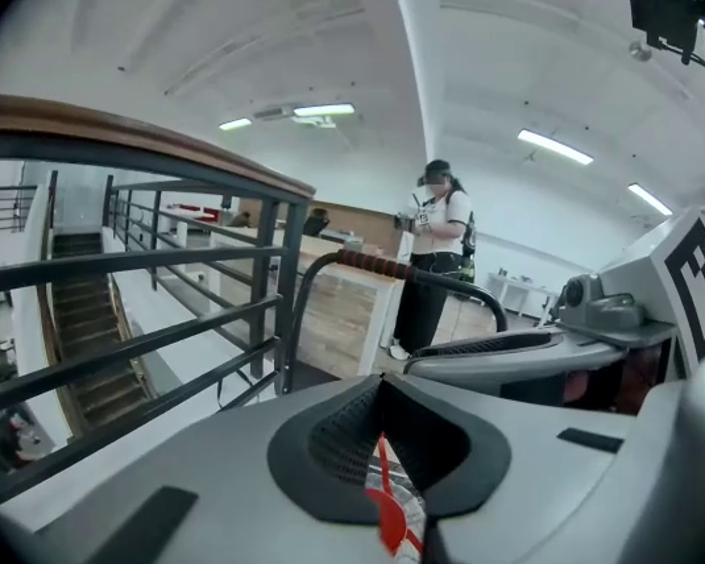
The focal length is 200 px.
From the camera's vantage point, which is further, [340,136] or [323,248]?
[340,136]

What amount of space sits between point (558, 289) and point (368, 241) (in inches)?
170.86

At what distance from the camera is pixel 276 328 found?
763 millimetres

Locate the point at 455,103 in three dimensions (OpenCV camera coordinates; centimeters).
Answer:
(146.4, -268.0, 207.8)

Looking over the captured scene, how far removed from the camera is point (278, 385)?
0.836 meters

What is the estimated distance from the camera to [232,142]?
4.598 meters

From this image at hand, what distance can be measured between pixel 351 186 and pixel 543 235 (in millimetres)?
4266

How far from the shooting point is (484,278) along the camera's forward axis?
140.50 inches

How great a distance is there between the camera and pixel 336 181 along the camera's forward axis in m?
4.350

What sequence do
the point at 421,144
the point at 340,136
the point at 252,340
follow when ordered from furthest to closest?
1. the point at 340,136
2. the point at 421,144
3. the point at 252,340

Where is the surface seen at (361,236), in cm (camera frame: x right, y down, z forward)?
(20.2, -103.8, 444.5)

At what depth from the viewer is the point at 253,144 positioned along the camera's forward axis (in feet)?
15.772

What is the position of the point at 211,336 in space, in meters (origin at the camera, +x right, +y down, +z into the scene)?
(-0.908, 0.353, 1.141)

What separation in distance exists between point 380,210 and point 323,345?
340.9 centimetres

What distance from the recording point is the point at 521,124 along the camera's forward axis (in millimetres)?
1826

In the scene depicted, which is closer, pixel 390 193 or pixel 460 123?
pixel 460 123

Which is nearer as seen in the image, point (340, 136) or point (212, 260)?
point (212, 260)

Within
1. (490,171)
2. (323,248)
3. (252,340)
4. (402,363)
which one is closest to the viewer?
(252,340)

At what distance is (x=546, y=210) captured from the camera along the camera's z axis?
2715 mm

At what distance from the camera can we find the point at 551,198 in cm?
261.2

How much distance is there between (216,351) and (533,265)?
194.55 inches

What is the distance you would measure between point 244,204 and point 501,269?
21.425ft

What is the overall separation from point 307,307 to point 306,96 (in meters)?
3.857
